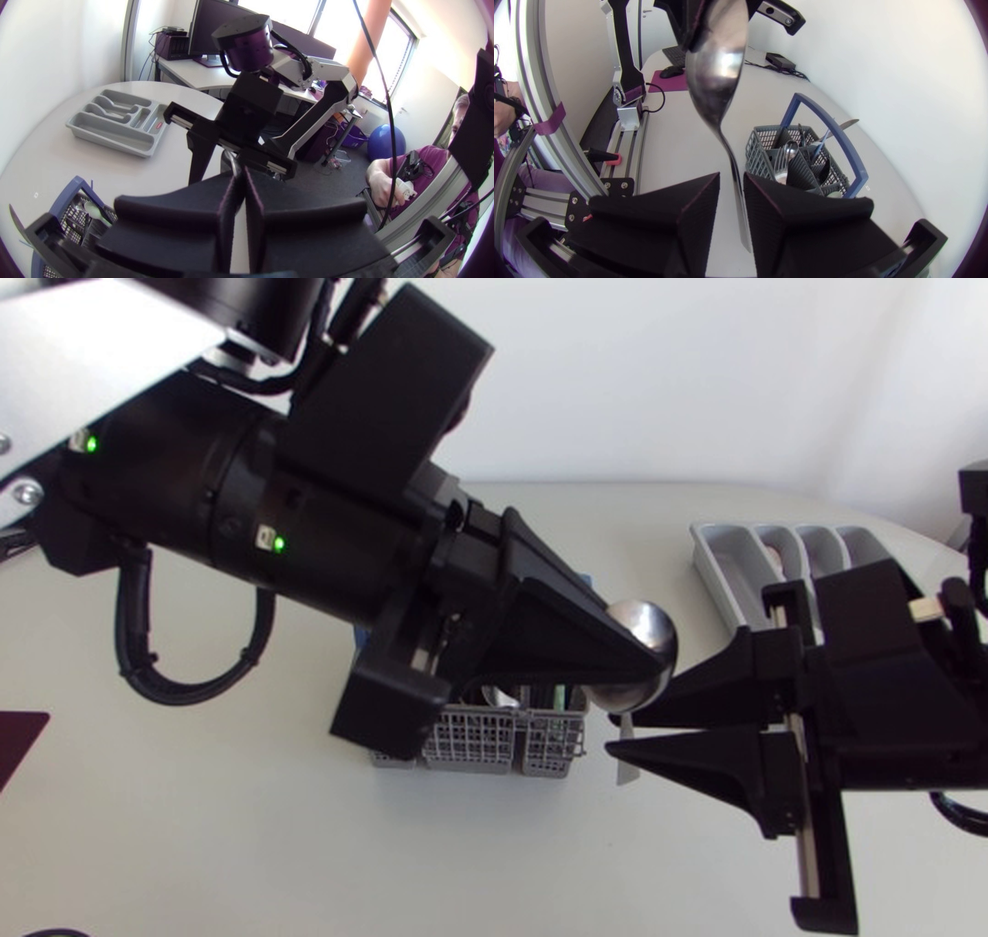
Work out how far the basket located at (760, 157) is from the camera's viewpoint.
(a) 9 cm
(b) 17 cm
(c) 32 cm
(c)

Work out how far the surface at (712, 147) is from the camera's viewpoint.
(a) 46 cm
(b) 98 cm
(a)

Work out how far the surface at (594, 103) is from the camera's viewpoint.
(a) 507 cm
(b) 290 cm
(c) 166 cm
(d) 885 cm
(c)

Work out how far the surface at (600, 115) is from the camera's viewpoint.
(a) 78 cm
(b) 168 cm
(b)

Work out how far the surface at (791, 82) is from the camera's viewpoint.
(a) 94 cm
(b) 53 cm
(a)

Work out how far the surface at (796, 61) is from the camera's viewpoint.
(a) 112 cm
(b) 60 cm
(a)

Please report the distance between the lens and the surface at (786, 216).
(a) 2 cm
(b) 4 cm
(b)

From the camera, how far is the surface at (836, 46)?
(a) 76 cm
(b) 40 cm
(a)

